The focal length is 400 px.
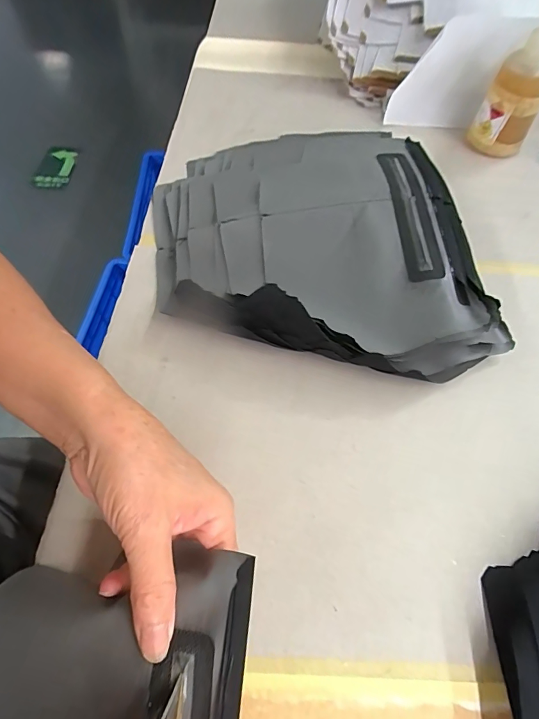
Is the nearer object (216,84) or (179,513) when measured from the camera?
(179,513)

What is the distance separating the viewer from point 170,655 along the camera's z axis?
7.32 inches

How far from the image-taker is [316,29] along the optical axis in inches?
27.35

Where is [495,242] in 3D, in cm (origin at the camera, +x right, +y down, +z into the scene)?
(24.2, -12.2, 44.3)

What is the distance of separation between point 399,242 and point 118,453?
0.285m

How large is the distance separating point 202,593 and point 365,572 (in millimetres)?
115

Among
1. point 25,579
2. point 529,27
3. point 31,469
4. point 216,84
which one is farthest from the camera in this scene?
point 216,84

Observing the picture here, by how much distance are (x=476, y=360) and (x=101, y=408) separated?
29.3 cm

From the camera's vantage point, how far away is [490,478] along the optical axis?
0.974ft

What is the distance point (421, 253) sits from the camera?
1.144 ft

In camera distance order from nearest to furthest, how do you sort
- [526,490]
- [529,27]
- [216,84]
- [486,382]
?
[526,490]
[486,382]
[529,27]
[216,84]

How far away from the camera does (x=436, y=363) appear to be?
32.3cm

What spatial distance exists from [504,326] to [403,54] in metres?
0.438

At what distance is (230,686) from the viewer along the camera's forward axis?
180 millimetres

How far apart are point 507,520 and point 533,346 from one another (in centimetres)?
16.8

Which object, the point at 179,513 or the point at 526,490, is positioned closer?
the point at 179,513

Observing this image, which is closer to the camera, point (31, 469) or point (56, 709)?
point (56, 709)

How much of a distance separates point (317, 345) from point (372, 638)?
20.5 cm

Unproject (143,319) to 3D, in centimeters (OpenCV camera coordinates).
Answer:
(-11.0, -3.3, 36.1)

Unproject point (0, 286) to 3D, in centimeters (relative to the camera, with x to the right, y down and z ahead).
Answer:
(-16.1, -4.2, 25.1)

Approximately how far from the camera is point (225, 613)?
19.1 cm

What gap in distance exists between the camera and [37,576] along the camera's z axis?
0.243m

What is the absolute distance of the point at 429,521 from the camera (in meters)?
0.277
